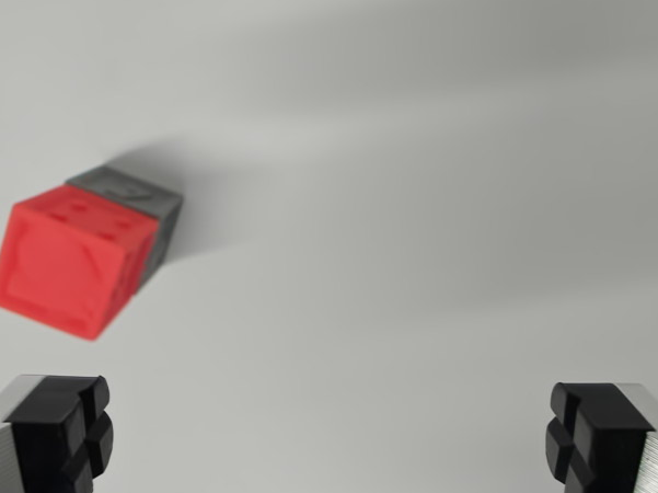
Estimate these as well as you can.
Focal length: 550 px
**Question:** Quick one: the red cube or the spot at (55,47), which is farther out from the camera? Use a full sentence.
**Answer:** For the spot at (55,47) versus the red cube, the deeper object is the spot at (55,47).

**Question:** Can you see the grey cube? Reply YES or NO.
**Answer:** YES

